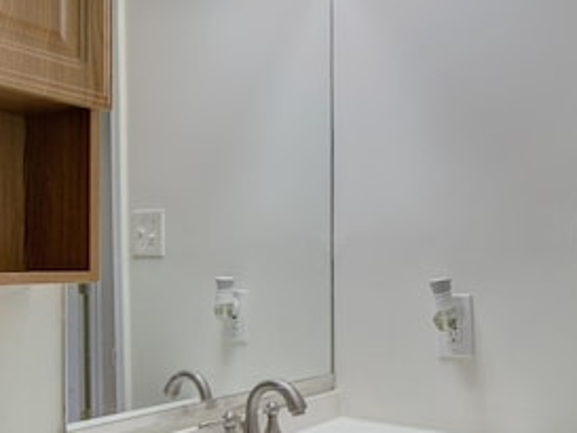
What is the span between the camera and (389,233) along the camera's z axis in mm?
1501

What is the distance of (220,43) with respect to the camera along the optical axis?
149 cm

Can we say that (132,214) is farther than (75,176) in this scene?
Yes

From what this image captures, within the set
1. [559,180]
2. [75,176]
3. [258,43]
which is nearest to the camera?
[75,176]

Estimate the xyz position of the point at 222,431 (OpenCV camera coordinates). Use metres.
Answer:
(-0.12, 0.41, 1.30)

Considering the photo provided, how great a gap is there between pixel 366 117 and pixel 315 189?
0.20m

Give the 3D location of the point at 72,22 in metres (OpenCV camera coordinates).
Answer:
(-0.26, -0.24, 0.96)

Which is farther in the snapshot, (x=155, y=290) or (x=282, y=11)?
(x=282, y=11)

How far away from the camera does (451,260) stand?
139 cm

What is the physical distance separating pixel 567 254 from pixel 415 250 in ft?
1.14

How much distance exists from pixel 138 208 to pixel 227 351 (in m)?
0.34

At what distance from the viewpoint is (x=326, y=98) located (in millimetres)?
1635

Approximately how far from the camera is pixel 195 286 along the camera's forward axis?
4.54 feet

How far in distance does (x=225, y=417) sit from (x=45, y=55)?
70 centimetres

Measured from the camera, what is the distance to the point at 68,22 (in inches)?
37.7

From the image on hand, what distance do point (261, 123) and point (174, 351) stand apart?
0.54m

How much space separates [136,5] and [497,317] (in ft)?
2.92

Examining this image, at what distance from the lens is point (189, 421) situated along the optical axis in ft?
4.23

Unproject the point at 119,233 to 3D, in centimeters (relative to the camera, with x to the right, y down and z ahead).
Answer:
(-28, 4, 127)

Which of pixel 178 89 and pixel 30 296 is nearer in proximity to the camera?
pixel 30 296

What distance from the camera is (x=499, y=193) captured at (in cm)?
133

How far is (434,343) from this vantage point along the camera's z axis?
1.40 meters

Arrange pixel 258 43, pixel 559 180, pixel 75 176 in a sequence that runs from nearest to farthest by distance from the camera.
1. pixel 75 176
2. pixel 559 180
3. pixel 258 43
